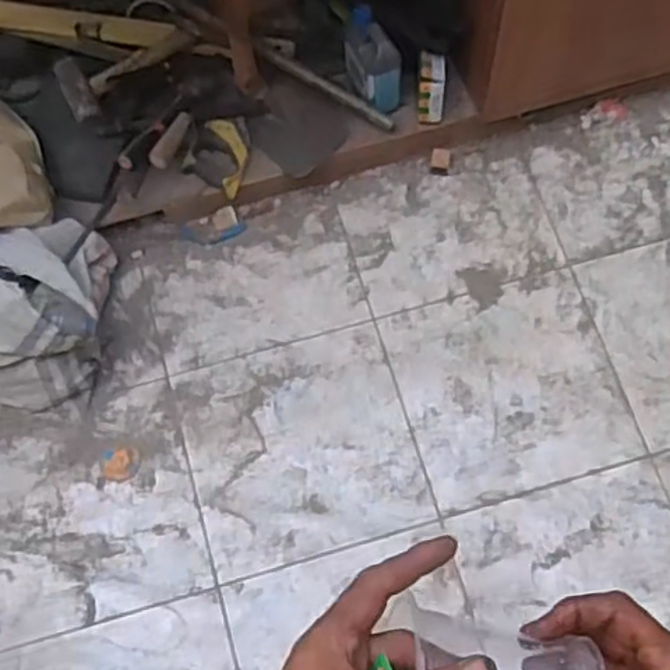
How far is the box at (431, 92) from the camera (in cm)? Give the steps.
Edge pixels: (432, 53), (430, 125)
Real span ~ 13.5 cm
Span in the image = sqrt((432 - 430)**2 + (125 - 53)**2) = 72 px
Focal length ~ 800 px
Depth = focal length * real span / span in the image = 800 * 13.5 / 72 = 150.0 cm
